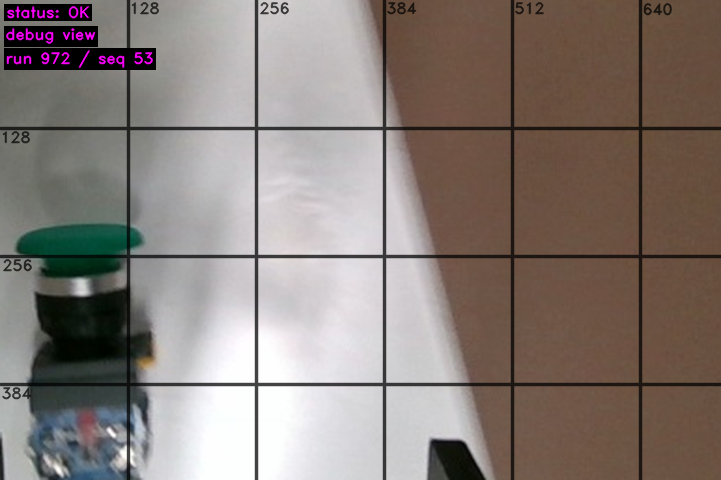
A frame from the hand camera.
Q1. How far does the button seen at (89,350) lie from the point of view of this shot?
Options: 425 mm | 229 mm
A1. 229 mm

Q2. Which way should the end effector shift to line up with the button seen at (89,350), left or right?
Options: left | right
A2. left

